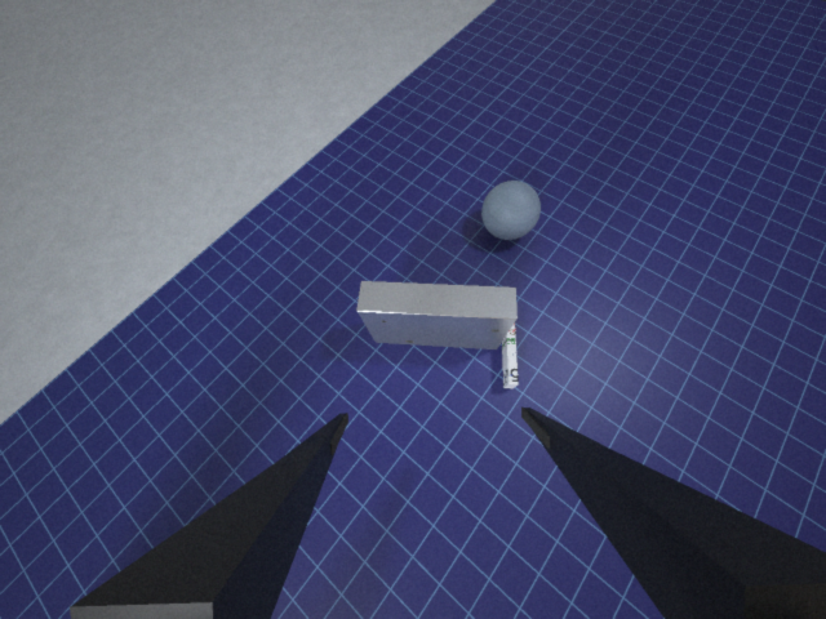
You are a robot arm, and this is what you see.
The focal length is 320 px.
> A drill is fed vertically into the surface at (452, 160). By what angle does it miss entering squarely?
0°
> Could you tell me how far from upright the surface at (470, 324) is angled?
0°
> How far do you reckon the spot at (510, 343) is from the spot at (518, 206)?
12.6cm
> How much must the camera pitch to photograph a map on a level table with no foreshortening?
23°
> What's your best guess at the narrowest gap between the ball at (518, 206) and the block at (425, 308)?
8.5cm
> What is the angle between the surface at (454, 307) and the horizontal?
0°
